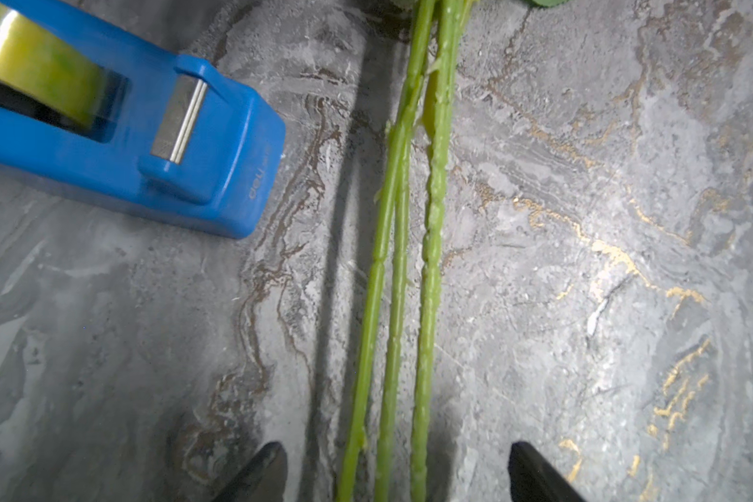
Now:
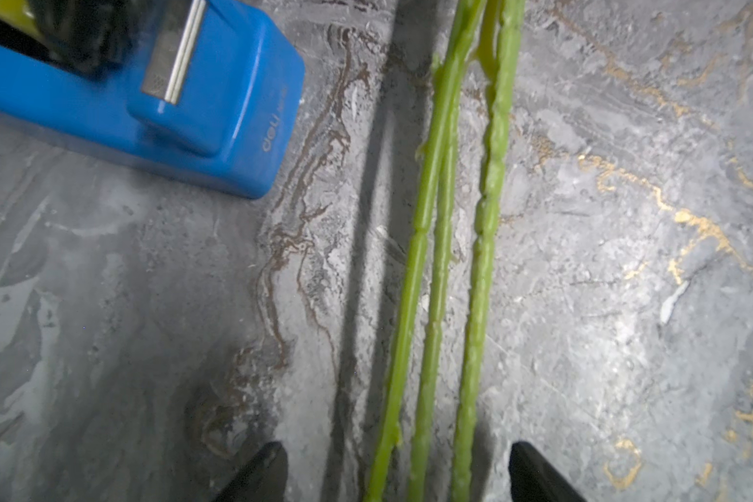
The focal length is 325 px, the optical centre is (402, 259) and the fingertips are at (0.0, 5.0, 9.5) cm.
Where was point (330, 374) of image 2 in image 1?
[306, 395]
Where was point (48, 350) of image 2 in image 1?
[31, 387]
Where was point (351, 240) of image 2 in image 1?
[326, 273]
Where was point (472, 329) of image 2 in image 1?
[423, 340]
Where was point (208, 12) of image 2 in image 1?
[208, 92]
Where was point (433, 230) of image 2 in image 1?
[391, 260]
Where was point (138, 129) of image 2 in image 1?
[141, 183]
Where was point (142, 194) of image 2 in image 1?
[135, 237]
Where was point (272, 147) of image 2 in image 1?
[257, 195]
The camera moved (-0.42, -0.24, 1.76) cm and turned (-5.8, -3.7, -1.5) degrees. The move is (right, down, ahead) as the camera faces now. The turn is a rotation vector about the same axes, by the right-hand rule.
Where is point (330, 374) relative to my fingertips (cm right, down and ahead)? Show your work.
Match in image 1: (306, 395)
Lens distortion: small, but non-square pixels can throw off triangulation
Depth ≈ 11.2 cm
Right of the camera ≈ -2.5 cm
Down from the camera ≈ 3.7 cm
Offset = (right, down, depth) - fingertips = (-2.5, 3.7, 11.2) - (0.0, 5.0, 9.5) = (-2.5, -1.3, 1.7) cm
Between the fingers? no
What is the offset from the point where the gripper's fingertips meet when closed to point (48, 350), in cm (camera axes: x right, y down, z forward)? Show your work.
Match in image 1: (31, 387)
Lens distortion: small
Corrected for the turn = (31, 387) rotated by (5.8, 3.7, 1.5) degrees = (84, 335)
Parallax in x = 84 - 48 = 36 px
Pixels from centre = 84 - 402 = -318 px
Depth = (focal length × move right - pixels from centre × move ahead) / parallax = (325 × (-0.42) - (-318) × 1.76) / 36 = (-136.5 - (-559.68)) / 36 = 423.18 / 36 = 11.8 cm
Right of the camera ≈ -12.9 cm
Down from the camera ≈ 3.1 cm
Offset = (right, down, depth) - fingertips = (-12.9, 3.1, 11.8) - (0.0, 5.0, 9.5) = (-12.9, -1.9, 2.3) cm
Between the fingers? no
